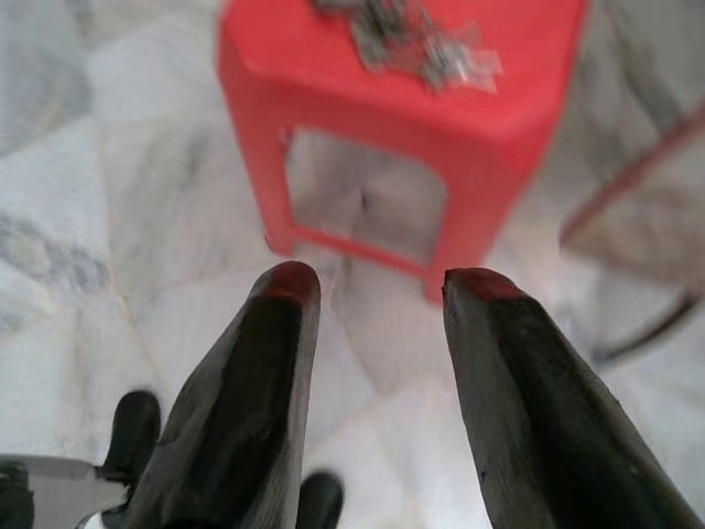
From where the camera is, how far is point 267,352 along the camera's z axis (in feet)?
0.212

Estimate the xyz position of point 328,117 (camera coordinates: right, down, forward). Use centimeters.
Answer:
(-1.6, -10.3, 32.0)

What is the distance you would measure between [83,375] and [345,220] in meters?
0.489

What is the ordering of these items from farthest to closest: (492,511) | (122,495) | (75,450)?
(75,450) > (122,495) > (492,511)

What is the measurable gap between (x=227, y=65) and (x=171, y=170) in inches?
20.15

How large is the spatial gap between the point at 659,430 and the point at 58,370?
937 mm

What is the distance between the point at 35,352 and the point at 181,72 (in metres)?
0.556

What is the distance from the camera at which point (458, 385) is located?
0.300 feet

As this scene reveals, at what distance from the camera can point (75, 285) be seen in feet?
2.435

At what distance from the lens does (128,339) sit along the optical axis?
715 millimetres

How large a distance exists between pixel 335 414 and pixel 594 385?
659 mm

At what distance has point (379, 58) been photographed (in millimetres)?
313

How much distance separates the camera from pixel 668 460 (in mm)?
659

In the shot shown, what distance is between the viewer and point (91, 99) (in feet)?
2.768

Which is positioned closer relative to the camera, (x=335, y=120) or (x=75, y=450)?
(x=335, y=120)

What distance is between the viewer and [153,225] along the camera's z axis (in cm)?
76.3

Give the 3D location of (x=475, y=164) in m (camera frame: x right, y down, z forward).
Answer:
(0.089, -0.069, 0.318)

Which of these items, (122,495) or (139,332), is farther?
(139,332)

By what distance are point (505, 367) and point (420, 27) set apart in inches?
12.56

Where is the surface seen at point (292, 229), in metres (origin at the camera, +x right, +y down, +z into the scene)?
(-0.079, -0.041, 0.606)

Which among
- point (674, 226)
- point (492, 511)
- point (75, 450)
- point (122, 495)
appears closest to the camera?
point (492, 511)

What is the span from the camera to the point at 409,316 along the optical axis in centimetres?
71.1
